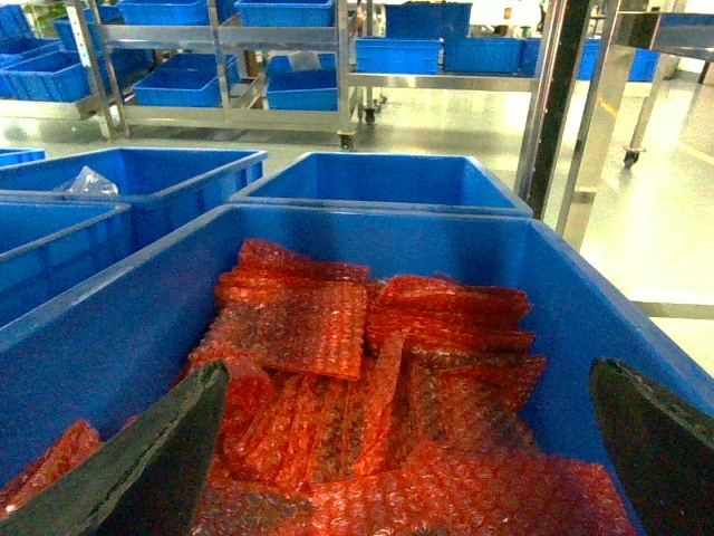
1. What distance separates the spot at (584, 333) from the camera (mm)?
Roughly 310 millimetres
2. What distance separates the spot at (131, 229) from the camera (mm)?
Roughly 499 millimetres
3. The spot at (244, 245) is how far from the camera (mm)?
Roughly 463 millimetres
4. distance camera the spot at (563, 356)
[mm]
Roughly 339 millimetres
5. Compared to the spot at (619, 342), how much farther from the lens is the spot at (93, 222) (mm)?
Roughly 175 millimetres
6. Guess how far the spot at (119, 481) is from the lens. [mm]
Roughly 65 millimetres
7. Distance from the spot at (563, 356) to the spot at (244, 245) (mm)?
Roughly 316 millimetres
